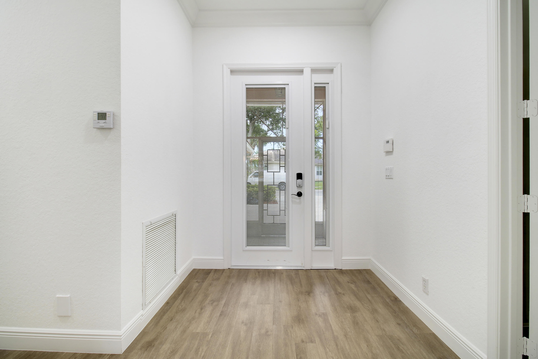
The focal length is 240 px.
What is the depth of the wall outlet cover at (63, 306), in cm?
148.8
